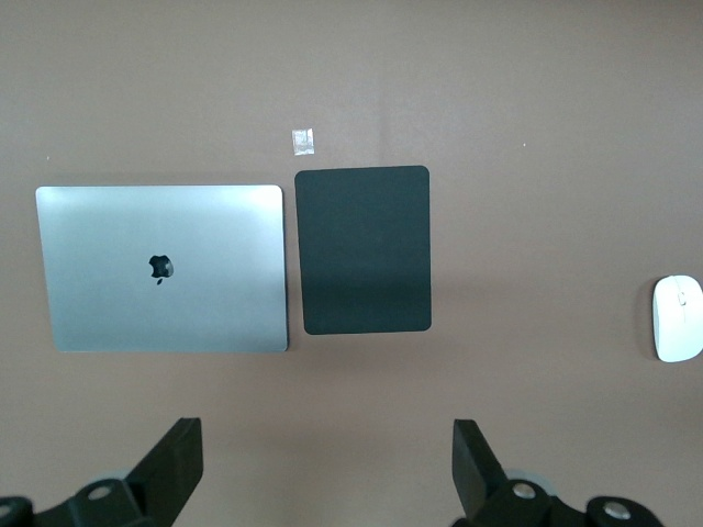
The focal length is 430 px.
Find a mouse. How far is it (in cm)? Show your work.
Position in the image: (677, 317)
Edges: (677, 276), (677, 361)
Span in pixels = 361 − 276 = 85 px
Physical span ≈ 10.9 cm
Distance from the camera = focal length × physical span / span in pixels = 430 × 10.9 / 85 = 55.1 cm
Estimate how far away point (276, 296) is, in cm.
53.0
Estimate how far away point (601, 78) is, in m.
0.49
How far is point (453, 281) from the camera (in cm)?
53.4
